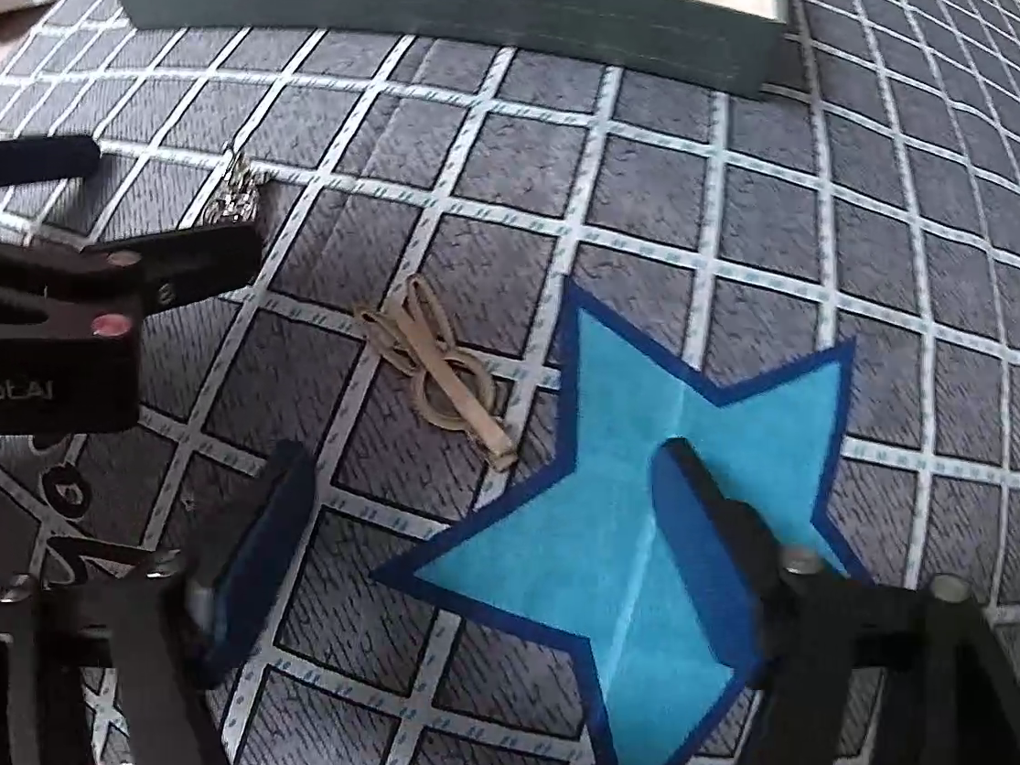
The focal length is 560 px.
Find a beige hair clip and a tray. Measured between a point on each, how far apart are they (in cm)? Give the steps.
Beige hair clip: pixel (412, 334), depth ~ 14.1 cm
Tray: pixel (676, 16), depth ~ 15.6 cm
Offset across the image ~ 12.8 cm
Depth offset = 15.6 - 14.1 = 1.5 cm
Straight-line distance = sqrt(offset across the image**2 + depth offset**2) = sqrt(12.8**2 + 1.5**2) = 12.9 cm
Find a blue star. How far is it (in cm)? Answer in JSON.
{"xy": [569, 565], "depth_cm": 11.5}
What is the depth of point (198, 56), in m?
0.204
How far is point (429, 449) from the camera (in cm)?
12.9
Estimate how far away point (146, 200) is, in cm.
16.9
